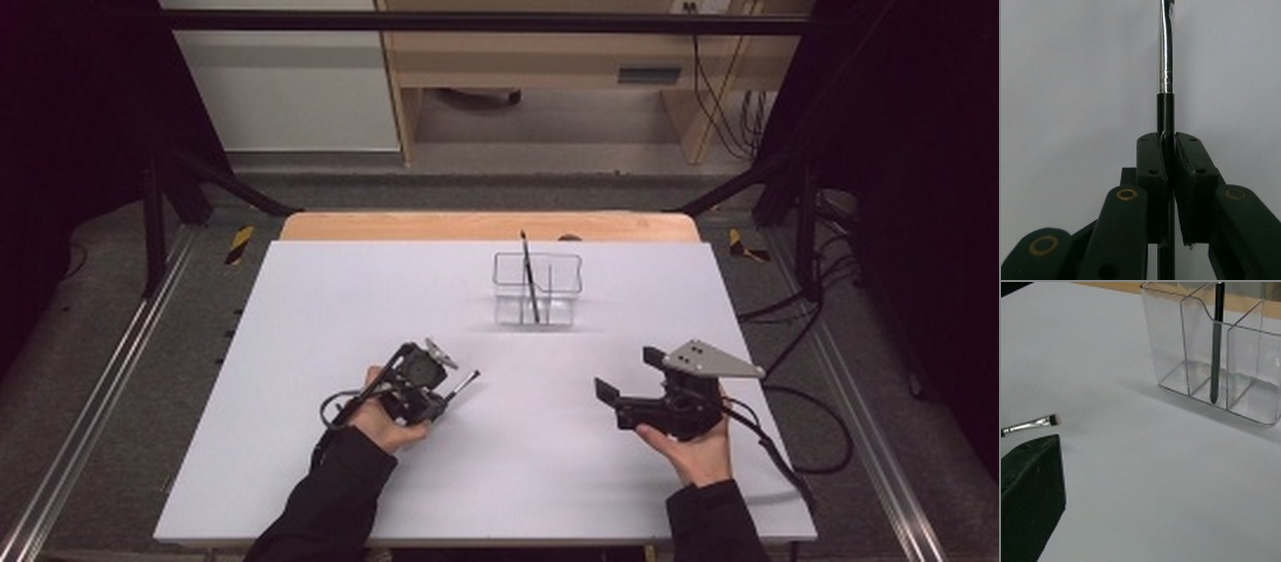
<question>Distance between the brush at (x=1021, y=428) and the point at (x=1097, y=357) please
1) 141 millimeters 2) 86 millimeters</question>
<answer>1)</answer>
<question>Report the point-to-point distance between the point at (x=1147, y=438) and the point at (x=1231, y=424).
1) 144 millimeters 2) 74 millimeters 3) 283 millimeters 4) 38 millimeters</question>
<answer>2)</answer>
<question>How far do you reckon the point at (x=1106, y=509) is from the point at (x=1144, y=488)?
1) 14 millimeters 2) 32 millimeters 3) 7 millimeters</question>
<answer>2)</answer>
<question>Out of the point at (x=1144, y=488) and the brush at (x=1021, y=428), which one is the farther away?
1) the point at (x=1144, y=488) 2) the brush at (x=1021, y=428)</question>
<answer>2)</answer>
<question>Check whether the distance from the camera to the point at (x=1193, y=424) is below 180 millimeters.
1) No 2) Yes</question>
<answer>1)</answer>
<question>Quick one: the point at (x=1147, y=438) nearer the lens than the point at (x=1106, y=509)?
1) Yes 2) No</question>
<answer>2)</answer>
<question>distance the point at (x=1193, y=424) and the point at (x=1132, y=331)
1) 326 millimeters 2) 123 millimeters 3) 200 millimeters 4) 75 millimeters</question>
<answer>3)</answer>
